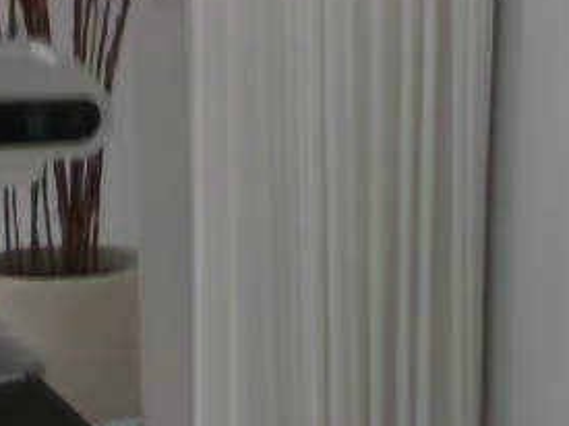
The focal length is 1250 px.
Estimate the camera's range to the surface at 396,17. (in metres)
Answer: 1.6 m
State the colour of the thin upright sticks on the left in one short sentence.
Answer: The sticks are dark reddish-brown.
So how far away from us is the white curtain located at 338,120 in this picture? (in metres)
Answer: 1.6 m
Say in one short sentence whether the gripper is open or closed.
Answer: The gripper's jaws can't be made out clearly, so I can't tell whether it is open or closed.
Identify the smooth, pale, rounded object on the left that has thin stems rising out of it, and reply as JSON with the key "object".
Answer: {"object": "plant pot"}
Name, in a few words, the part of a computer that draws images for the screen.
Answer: The graphics card (GPU)
